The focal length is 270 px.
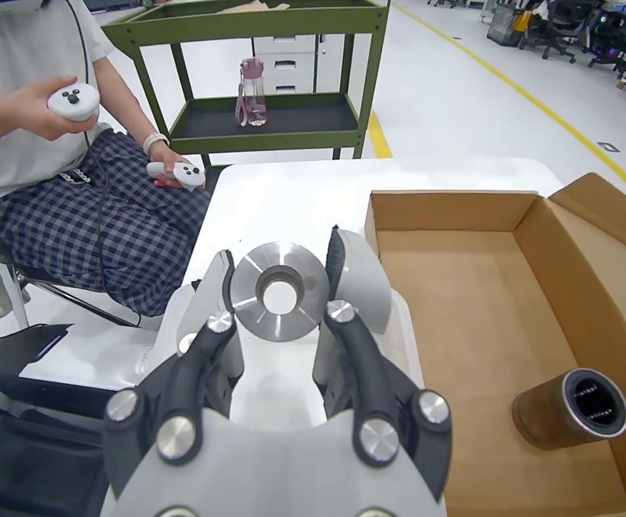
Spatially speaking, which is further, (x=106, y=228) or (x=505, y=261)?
(x=106, y=228)

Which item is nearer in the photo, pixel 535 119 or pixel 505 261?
pixel 505 261

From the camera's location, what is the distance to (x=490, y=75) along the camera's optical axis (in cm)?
259.7

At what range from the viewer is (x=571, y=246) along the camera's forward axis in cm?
29.9

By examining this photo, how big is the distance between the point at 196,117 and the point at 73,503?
3.858 ft

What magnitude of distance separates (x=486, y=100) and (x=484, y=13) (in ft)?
10.58

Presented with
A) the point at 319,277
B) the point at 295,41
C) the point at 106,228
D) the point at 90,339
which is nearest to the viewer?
the point at 319,277

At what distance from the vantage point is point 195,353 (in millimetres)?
76

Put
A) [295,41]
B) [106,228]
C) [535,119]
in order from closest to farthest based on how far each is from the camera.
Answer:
[106,228] → [295,41] → [535,119]

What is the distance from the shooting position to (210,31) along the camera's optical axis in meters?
0.63

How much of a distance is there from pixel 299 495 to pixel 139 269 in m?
0.57

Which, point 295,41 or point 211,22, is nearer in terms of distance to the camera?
point 211,22

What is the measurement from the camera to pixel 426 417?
0.07 meters

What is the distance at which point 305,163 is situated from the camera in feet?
1.69

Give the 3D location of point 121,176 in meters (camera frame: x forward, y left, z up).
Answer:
(0.556, 0.430, 0.183)

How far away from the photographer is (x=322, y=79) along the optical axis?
5.872 feet

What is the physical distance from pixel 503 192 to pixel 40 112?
24.54 inches

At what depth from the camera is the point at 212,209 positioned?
1.447 feet

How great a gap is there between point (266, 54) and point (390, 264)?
1909 mm

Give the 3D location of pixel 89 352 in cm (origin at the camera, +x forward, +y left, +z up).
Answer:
(52.0, 47.0, -19.8)

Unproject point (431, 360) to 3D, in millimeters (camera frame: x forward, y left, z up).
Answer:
(287, -120, -104)

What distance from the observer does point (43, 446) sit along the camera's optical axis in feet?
1.44

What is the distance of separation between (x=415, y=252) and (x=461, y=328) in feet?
0.36
